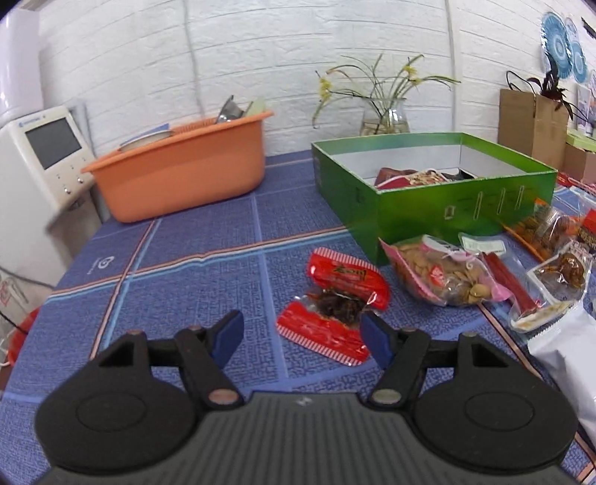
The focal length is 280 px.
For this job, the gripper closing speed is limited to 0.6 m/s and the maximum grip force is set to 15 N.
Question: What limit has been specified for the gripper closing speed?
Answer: 0.6 m/s

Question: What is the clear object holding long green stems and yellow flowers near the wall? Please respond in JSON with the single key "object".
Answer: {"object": "vase"}

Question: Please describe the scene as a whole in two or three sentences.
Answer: A table with a patterned blue covering stands against a white-painted brick wall. Various packets lie on it, mostly toward the right, alongside an open box and an orange tub. A white device with a screen is at the left, and a dark two-fingered gripper occupies the foreground.

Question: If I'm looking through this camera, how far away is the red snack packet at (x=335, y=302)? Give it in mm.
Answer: 192

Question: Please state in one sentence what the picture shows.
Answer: The picture shows a black gripper in front of a cloth-covered table that holds several packaged items and open containers.

